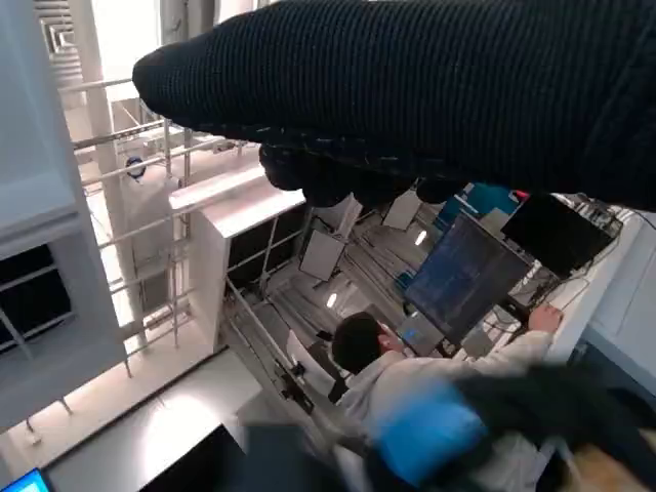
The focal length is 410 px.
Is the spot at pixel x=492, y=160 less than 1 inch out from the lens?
No

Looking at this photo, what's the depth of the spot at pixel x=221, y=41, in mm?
74

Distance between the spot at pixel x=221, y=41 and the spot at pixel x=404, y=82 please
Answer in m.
0.035

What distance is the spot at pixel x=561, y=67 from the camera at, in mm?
52

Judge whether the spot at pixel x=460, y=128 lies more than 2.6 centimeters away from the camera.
Yes

